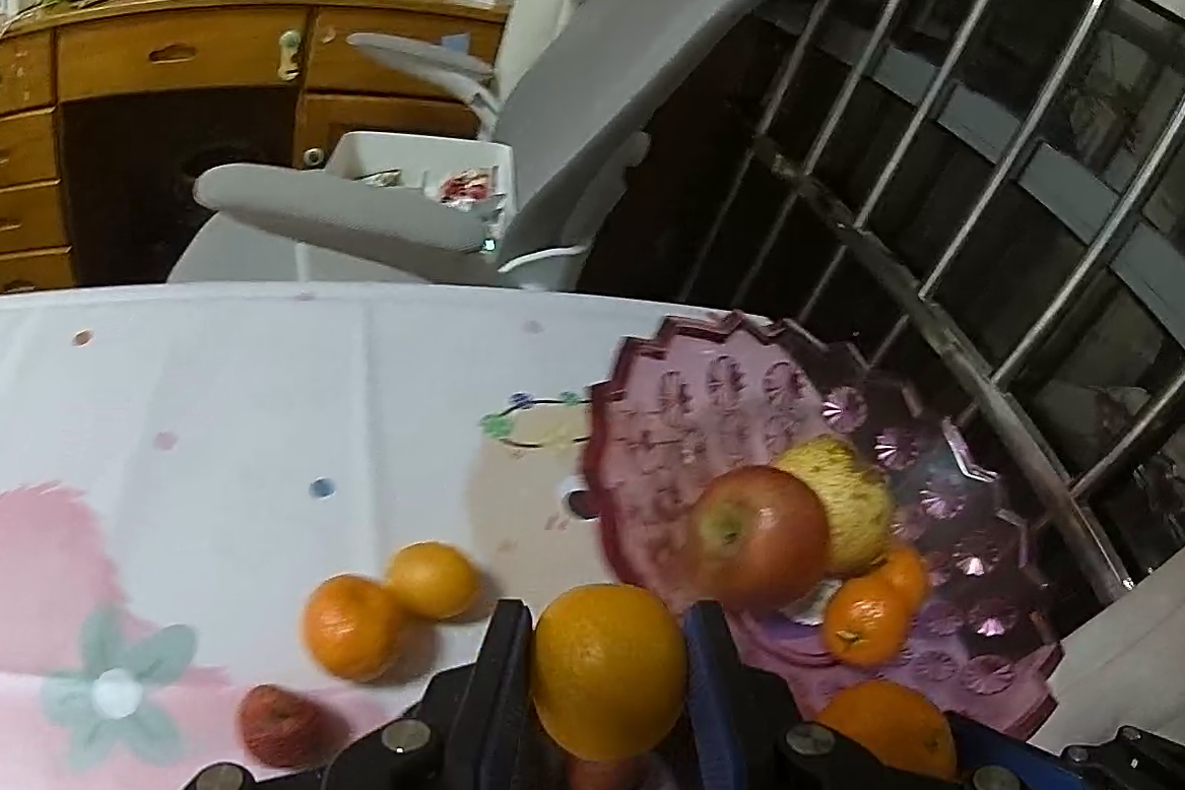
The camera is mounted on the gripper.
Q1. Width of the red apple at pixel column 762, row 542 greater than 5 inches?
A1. Nope.

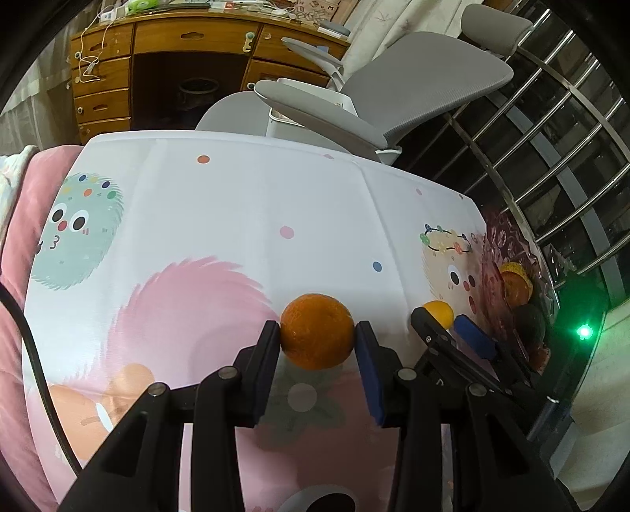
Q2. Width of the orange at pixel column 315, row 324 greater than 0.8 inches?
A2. Yep.

